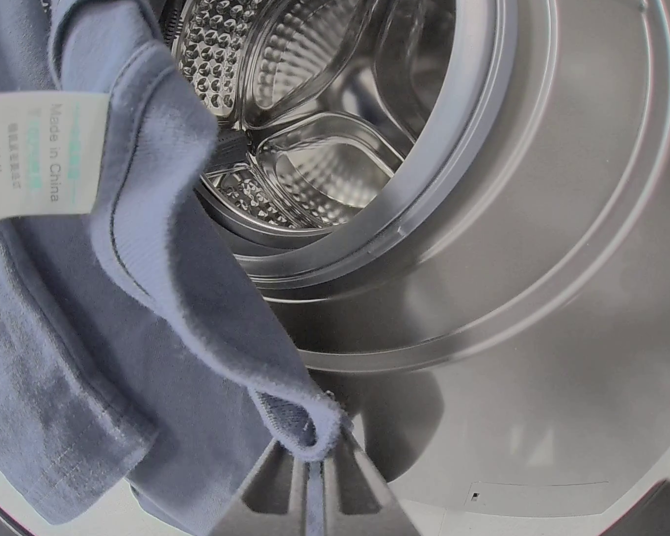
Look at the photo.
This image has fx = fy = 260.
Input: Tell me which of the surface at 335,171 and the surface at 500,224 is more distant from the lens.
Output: The surface at 335,171, by depth.
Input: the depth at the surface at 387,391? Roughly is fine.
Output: Close to 0.16m.
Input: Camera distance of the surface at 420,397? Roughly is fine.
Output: About 0.15m.
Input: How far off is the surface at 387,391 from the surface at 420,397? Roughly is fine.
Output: Around 0.02m, point to point.
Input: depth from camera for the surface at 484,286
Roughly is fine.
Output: Approximately 0.11m.
